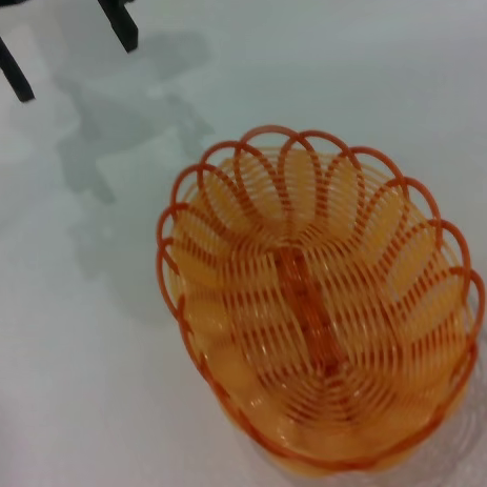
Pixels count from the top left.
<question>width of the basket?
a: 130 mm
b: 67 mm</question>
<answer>a</answer>
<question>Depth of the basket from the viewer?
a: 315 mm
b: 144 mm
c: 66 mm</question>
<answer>a</answer>
